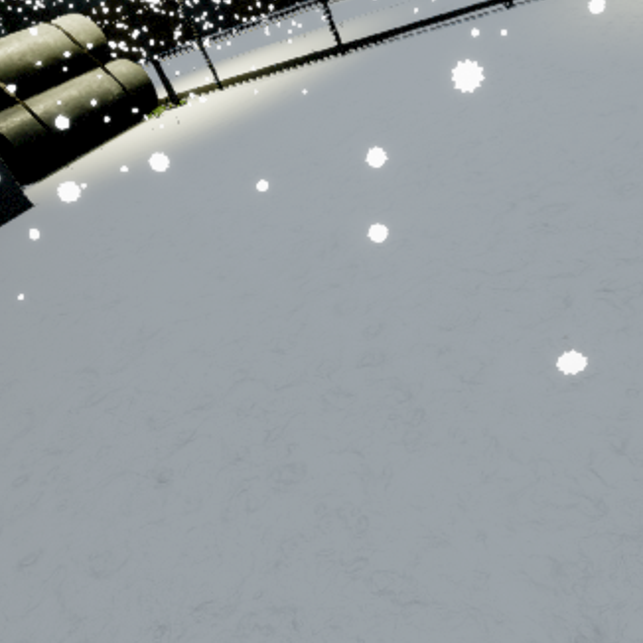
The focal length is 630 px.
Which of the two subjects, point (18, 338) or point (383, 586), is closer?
point (383, 586)

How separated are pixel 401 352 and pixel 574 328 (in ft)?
4.18

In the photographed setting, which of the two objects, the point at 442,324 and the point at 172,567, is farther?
the point at 442,324

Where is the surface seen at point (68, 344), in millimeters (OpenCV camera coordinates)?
(-2807, 221, 7488)

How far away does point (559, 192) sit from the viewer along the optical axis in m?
5.84

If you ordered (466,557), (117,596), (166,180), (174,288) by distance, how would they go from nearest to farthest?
(466,557) < (117,596) < (174,288) < (166,180)

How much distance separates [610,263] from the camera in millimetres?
4575

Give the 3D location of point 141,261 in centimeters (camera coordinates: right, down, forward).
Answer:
(-244, -86, 896)

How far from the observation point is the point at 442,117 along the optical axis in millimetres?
9243

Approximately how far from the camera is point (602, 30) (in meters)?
9.93

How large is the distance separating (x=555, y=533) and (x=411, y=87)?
10131mm

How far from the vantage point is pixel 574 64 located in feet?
29.5

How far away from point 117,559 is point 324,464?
1.40 meters

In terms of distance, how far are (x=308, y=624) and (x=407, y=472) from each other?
0.97 m

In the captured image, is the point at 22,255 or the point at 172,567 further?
the point at 22,255

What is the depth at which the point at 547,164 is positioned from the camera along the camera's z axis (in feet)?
21.1

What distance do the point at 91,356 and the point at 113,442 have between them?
1861mm

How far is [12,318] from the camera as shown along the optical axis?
9017 millimetres

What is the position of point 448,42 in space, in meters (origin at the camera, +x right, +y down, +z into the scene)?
(2.94, -6.43, 13.82)

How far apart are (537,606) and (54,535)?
11.0 feet

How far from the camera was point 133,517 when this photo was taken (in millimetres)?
4477

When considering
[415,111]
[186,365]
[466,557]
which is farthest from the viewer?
[415,111]

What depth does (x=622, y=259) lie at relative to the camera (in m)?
4.56
